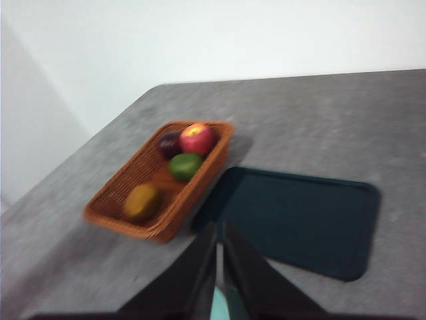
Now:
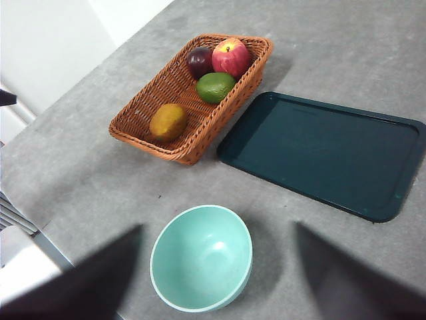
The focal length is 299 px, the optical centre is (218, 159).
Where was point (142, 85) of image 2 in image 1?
[115, 169]
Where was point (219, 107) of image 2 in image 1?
[190, 184]
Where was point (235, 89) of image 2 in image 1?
[203, 166]
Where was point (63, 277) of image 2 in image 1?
on the gripper
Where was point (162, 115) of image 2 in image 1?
[136, 196]
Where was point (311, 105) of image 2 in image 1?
[273, 175]
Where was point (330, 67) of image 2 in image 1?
[286, 141]
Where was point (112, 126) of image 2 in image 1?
[86, 210]
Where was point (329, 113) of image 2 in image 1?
[290, 181]
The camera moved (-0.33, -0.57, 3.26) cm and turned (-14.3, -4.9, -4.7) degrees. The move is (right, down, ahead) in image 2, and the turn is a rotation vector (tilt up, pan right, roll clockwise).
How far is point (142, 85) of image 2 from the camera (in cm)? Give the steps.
Same point in image 1: (115, 169)
Lens distortion: small
With the camera's turn undone = (115, 169) rotated by (14.3, 4.9, 4.7) degrees = (143, 87)
Shift in y = 87 - 85 = 2 px, too small to triangulate
Estimated depth: about 69.7 cm
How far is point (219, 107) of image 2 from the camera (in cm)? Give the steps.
Same point in image 1: (190, 184)
Lens distortion: small
With the camera's turn undone = (190, 184) rotated by (14.3, 4.9, 4.7) degrees = (217, 108)
Shift in x = 217 - 219 = -2 px, too small to triangulate
Estimated depth: about 46.5 cm
